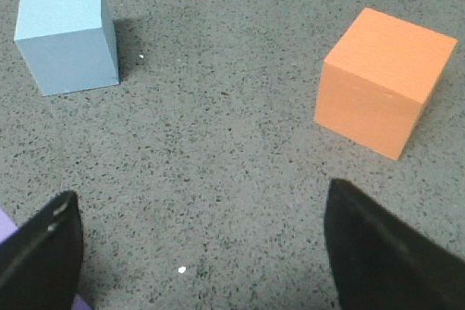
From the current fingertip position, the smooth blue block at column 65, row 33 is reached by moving 9.6 centimetres to the left, 0.0 centimetres up and 21.0 centimetres forward.
